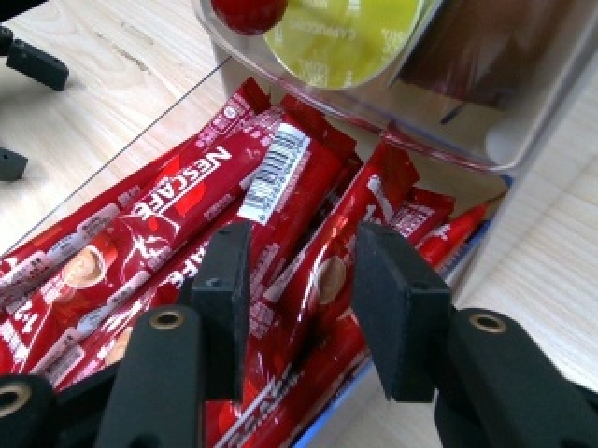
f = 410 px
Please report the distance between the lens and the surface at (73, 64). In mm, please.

331 millimetres

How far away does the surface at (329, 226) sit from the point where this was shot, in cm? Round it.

12 centimetres

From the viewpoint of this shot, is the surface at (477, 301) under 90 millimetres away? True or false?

false

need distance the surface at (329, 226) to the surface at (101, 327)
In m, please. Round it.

0.08 metres

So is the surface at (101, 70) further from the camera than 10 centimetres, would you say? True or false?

true

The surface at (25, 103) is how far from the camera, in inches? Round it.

12 inches

